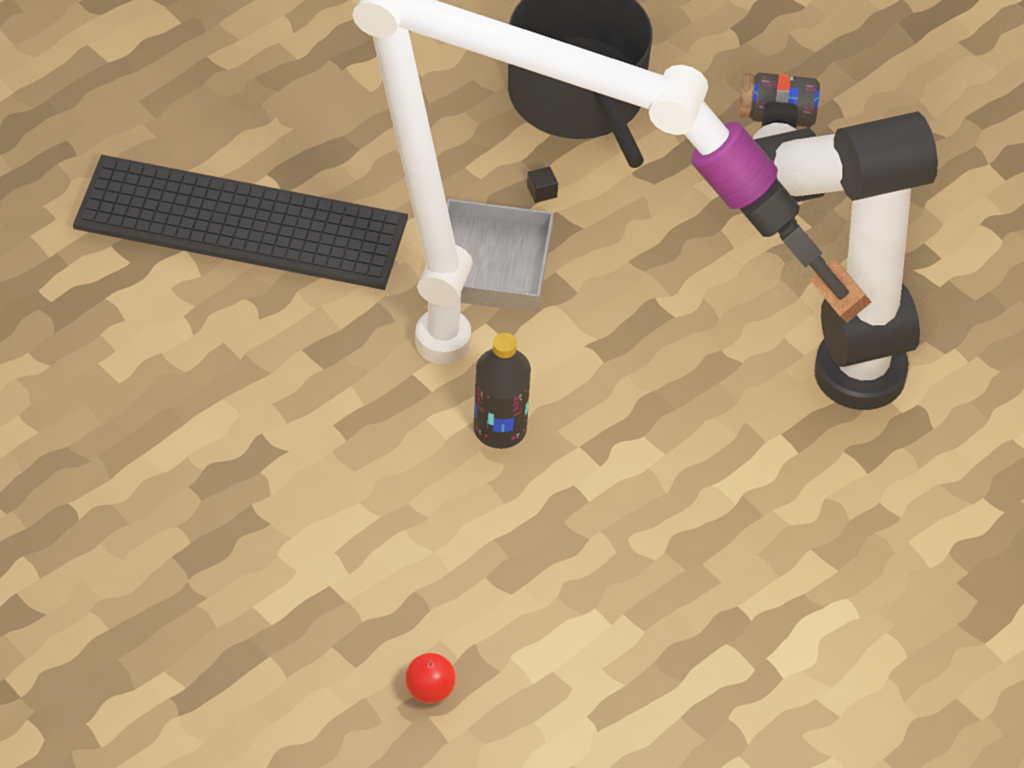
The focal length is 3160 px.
the pot located at x=569, y=102 observed depth: 4.35 metres
camera-to-jar located at x=767, y=92 distance: 4.21 metres
Euclidean the point at x=47, y=478–the tray located at x=502, y=253: 0.70 metres
